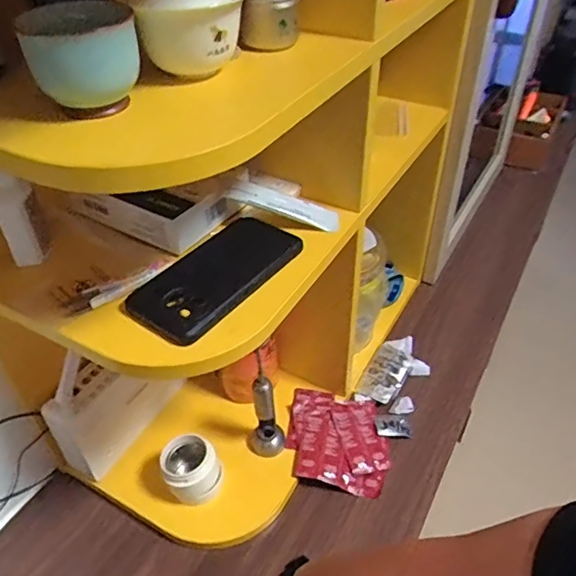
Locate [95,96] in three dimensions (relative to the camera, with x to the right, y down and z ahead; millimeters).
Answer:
(-125, -124, 350)

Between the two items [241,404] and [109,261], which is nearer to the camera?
[109,261]

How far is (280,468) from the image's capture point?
0.692 metres

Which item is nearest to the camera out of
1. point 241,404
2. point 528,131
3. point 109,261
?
point 109,261

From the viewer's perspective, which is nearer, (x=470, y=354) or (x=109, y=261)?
(x=109, y=261)

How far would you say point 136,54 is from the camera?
1.162 feet

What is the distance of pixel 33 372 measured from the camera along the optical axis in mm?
606

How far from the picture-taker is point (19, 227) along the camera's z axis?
485 mm

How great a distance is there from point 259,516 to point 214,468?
3.23 inches

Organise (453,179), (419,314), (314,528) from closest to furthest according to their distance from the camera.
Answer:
(314,528), (453,179), (419,314)

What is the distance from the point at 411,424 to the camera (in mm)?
767

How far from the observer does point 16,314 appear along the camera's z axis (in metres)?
0.471

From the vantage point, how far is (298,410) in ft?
2.484

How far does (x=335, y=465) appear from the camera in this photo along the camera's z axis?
69.5 centimetres

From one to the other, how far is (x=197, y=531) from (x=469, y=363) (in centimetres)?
76.2

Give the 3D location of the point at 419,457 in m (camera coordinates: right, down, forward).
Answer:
(0.182, 0.234, 0.745)

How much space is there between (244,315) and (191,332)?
0.047 m

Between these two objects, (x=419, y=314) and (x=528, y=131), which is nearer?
(x=419, y=314)

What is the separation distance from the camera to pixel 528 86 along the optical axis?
1416 mm

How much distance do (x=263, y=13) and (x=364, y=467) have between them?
543mm

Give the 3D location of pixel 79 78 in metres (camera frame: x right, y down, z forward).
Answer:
(-0.131, -0.132, 0.340)

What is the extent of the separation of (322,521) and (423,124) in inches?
22.39

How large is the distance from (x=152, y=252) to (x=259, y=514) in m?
0.351
